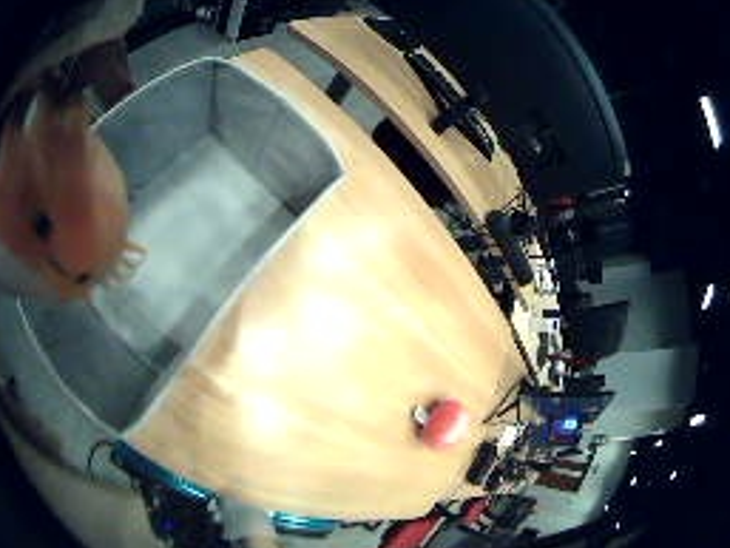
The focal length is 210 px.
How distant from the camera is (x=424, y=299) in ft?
1.570

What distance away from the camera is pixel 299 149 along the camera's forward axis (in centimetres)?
21.4

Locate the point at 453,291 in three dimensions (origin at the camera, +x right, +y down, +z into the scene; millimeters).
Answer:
(230, 47, 541)

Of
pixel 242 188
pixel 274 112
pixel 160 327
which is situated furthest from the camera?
pixel 242 188

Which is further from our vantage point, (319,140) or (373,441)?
(373,441)

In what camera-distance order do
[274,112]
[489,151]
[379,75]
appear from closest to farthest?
[274,112]
[379,75]
[489,151]

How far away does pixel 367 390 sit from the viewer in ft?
1.250

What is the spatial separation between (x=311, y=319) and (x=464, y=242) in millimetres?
1137

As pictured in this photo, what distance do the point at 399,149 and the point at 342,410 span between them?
879 mm

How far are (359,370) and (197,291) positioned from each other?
11.65 inches

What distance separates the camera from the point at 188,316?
23.3 cm

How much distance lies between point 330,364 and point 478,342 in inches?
18.66

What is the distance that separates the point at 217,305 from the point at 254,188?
0.185 metres

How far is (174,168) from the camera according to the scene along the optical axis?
0.733ft

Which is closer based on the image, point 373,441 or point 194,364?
point 194,364

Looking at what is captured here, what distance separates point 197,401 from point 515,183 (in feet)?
4.122

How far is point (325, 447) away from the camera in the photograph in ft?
1.061

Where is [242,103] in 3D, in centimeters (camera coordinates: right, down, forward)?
(-14.7, -20.5, 18.4)

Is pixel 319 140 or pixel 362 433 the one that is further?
pixel 362 433

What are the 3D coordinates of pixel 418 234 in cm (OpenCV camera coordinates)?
(12.8, -9.1, 49.0)

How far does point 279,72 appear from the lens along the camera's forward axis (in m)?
0.331

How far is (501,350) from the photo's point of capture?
0.684 meters

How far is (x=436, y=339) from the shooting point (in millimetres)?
490
